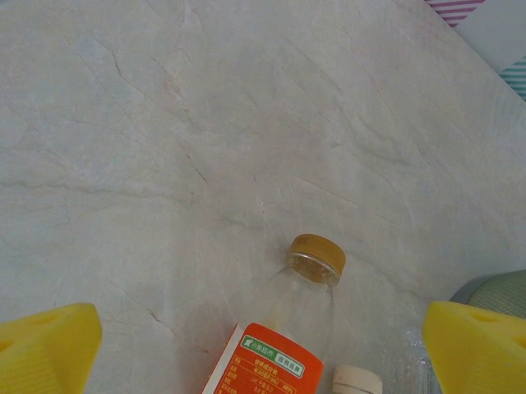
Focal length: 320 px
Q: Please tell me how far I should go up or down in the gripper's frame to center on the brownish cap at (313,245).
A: 5.0 cm down.
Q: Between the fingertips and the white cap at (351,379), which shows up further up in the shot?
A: The fingertips.
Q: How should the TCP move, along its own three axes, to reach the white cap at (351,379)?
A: 6.2 cm right; 13.1 cm down; 7.1 cm forward.
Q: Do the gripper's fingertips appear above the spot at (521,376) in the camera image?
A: Yes.
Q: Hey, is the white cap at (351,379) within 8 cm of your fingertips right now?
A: No.
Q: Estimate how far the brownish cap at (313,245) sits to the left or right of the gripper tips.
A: 3.6 cm right.
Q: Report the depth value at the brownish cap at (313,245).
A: 21.5 cm.
